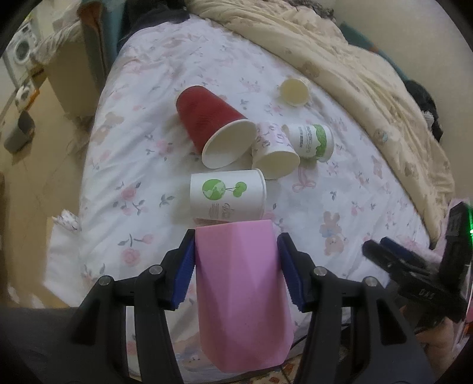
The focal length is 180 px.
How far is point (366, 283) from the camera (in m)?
0.06
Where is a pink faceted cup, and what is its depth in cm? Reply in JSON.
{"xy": [242, 295], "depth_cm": 8.9}
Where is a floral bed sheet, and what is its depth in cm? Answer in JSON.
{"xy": [148, 165], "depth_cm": 23.2}
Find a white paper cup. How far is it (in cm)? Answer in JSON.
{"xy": [228, 196], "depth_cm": 19.3}
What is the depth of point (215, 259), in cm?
9.9
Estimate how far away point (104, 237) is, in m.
0.17
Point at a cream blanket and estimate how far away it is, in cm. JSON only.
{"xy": [355, 68], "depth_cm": 53.6}
